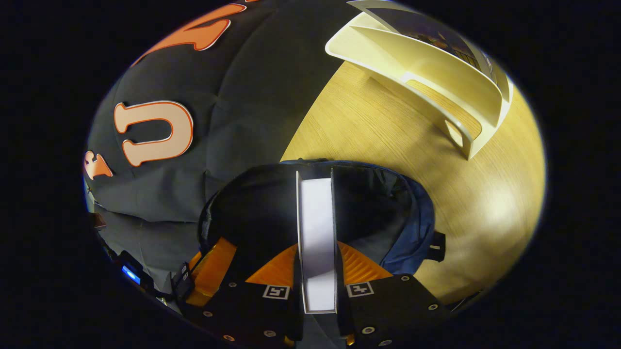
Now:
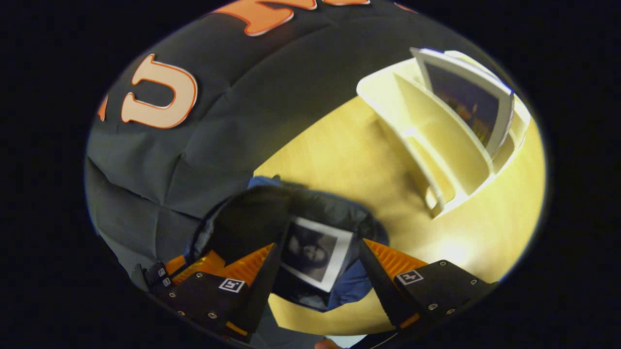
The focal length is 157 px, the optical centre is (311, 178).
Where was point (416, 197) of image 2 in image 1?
[441, 138]
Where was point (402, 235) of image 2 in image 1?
[441, 186]
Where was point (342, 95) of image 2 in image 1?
[330, 65]
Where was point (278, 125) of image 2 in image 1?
[281, 113]
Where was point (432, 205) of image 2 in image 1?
[460, 143]
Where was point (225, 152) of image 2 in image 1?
[245, 154]
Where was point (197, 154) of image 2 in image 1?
[219, 166]
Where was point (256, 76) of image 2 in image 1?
[236, 78]
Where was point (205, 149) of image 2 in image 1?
[225, 158]
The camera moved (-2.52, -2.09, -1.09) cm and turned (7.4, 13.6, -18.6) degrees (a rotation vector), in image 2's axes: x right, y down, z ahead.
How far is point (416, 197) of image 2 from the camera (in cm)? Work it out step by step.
In image 1: (441, 138)
Lens distortion: too large to triangulate
Depth ≈ 26.1 cm
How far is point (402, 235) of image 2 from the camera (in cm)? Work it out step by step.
In image 1: (441, 186)
Lens distortion: too large to triangulate
Depth ≈ 25.0 cm
